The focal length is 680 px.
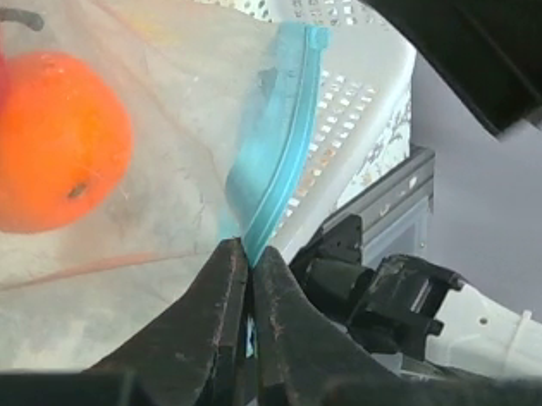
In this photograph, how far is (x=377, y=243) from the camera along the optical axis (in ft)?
2.688

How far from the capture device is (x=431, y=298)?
595mm

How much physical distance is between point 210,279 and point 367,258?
2.302 ft

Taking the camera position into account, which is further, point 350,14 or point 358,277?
point 358,277

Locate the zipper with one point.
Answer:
(277,126)

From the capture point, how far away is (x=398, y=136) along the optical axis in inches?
31.85

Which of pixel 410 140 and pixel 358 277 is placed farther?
pixel 410 140

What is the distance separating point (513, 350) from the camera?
1.822ft

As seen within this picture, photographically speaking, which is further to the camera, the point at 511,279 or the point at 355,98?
the point at 511,279

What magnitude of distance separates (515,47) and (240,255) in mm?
176

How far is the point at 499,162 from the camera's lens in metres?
0.839

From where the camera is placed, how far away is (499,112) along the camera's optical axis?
279 millimetres

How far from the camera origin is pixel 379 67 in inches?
21.66

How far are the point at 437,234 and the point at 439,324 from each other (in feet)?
1.233

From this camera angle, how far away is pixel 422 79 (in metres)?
0.851

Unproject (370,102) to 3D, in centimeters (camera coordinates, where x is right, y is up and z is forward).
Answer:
(8.1, 8.1, 54.5)

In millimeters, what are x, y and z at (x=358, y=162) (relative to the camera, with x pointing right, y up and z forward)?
(67, 31, 520)

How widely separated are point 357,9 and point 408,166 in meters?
0.348
